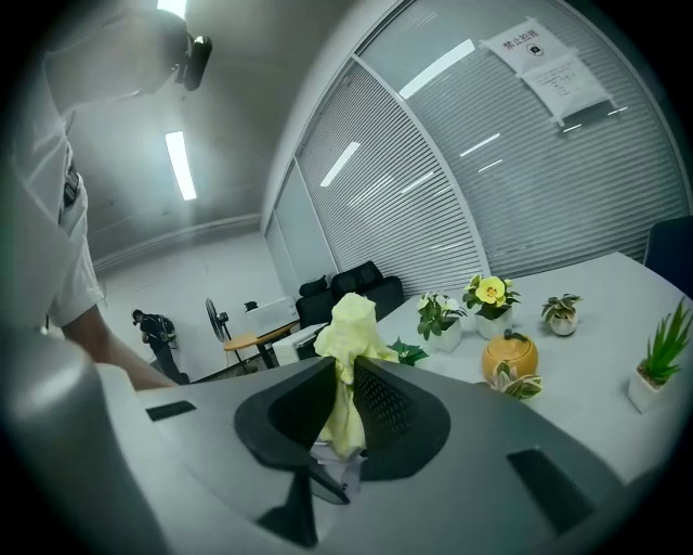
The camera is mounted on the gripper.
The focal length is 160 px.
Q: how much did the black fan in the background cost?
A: can't tell from the photo
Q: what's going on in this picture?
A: a gripper is holding a crumpled pale yellow cloth-like item over a white table with small potted plants, in an office with glass partitions and blinds.
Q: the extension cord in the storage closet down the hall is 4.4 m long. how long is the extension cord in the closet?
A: 4.4 m
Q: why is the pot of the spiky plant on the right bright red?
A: it's not red, it's white
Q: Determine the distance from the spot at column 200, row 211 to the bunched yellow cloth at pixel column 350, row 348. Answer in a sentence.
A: I'd say 3.76 m.
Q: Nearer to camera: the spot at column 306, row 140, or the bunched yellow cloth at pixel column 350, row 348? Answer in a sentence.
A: The bunched yellow cloth at pixel column 350, row 348 is closer.
